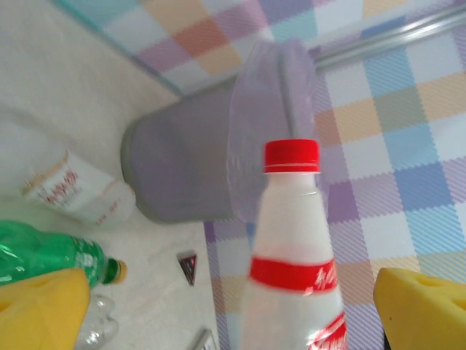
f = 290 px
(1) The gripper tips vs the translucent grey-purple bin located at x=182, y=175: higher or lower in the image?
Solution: lower
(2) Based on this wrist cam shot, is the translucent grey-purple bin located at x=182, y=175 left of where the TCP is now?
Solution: yes
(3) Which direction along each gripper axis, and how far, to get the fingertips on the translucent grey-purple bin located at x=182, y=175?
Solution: 2.6 inches left / 4.3 inches down / 12.0 inches forward
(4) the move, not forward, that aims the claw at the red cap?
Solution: 1.2 inches right / 0.7 inches up
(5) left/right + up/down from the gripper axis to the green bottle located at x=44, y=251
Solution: 6.6 inches left / 4.0 inches down
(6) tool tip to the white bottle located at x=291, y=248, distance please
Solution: 2.1 inches
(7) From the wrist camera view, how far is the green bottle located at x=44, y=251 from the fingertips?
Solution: 9.4 inches
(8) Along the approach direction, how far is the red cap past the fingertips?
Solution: 2.7 inches
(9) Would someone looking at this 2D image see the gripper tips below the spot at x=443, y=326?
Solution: no
